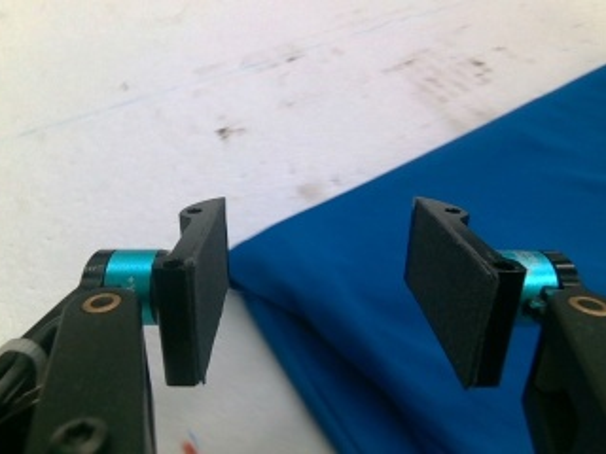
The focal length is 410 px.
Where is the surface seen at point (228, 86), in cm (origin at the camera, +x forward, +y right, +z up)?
(21.5, -4.0, 7.5)

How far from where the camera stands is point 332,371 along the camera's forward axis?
0.449 ft

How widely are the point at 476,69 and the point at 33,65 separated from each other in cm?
25.7

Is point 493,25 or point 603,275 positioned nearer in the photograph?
point 603,275

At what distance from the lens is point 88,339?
0.197ft

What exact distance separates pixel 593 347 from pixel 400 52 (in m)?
0.241

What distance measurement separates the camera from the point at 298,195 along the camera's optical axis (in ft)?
0.592

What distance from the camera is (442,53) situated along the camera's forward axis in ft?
0.890

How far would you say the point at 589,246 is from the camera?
19.2cm

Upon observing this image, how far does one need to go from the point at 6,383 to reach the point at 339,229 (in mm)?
127

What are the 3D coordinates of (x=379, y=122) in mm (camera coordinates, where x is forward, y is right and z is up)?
(219, 40, 55)

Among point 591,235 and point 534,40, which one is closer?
point 591,235

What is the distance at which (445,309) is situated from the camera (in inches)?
3.62

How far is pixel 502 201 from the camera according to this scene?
0.656 feet

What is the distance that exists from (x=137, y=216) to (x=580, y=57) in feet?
1.053

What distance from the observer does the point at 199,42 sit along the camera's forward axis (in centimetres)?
23.4

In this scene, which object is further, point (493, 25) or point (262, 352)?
point (493, 25)
